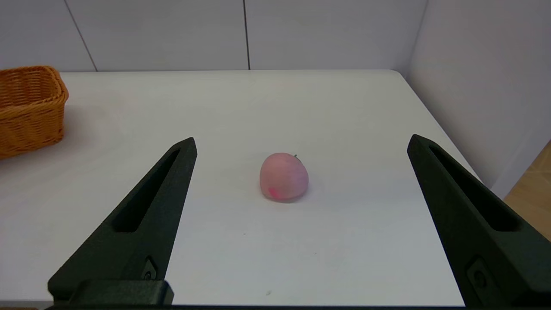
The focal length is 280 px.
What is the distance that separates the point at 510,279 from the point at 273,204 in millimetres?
293

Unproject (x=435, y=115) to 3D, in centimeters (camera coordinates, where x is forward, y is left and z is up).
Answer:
(54.1, -31.2, 8.0)

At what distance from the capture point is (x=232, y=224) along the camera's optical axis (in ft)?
1.077

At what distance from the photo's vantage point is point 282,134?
0.474 meters

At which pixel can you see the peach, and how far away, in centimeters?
[283, 176], 33.5 centimeters

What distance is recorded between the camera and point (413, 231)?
0.313 m

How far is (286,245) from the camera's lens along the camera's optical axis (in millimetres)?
304

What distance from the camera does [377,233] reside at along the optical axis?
12.31 inches

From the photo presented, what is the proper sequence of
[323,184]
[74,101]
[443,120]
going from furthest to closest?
1. [74,101]
2. [443,120]
3. [323,184]

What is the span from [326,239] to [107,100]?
547mm

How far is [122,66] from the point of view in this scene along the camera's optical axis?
69.3cm

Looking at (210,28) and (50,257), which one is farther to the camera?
(210,28)

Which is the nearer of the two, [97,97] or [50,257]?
[50,257]

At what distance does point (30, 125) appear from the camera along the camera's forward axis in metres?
0.412

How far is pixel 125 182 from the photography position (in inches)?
15.40

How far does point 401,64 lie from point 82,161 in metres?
0.689

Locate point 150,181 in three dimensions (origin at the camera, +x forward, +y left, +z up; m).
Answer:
(0.093, 0.042, -0.008)

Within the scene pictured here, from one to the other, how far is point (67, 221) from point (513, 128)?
22.60 inches
